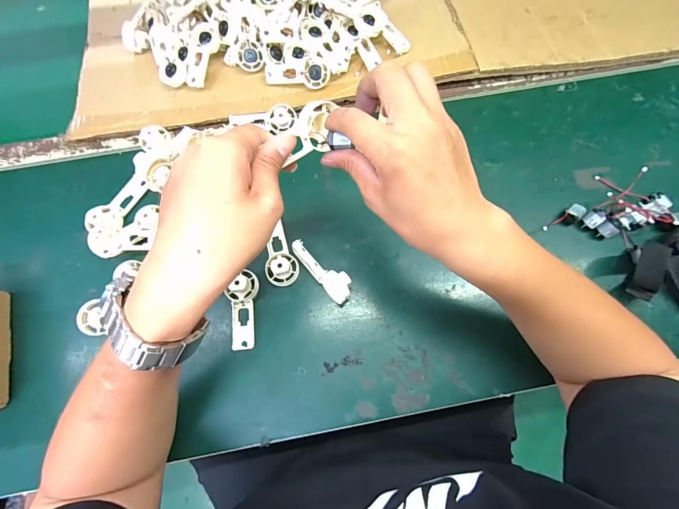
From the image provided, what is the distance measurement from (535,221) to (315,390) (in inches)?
13.83

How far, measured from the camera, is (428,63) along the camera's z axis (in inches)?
18.76

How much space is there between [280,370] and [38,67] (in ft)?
2.17

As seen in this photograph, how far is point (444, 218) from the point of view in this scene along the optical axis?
23.6cm

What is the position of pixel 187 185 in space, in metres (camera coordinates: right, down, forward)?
(-0.098, -0.044, 0.217)

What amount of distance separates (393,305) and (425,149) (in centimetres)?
23.0

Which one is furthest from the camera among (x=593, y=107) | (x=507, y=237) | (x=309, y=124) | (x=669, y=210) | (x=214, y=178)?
(x=593, y=107)

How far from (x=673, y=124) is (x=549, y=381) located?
1.351 feet

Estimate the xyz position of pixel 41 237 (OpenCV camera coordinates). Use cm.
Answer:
(-38.5, -2.3, 43.7)

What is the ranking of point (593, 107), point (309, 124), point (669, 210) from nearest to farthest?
point (309, 124) → point (669, 210) → point (593, 107)

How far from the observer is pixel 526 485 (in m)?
0.26

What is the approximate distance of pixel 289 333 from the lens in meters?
0.40

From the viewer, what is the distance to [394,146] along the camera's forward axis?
0.22 metres

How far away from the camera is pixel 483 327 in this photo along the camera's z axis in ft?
1.30

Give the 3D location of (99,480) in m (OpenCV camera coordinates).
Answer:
(-0.189, 0.178, 0.266)

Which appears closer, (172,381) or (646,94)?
(172,381)

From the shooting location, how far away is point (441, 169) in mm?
226

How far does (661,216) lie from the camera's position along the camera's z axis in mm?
407

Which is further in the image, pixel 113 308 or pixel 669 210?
pixel 669 210

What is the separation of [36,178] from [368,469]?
0.57 meters

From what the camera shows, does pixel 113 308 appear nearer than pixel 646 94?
Yes

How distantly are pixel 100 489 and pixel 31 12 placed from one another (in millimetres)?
762

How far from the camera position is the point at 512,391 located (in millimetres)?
376
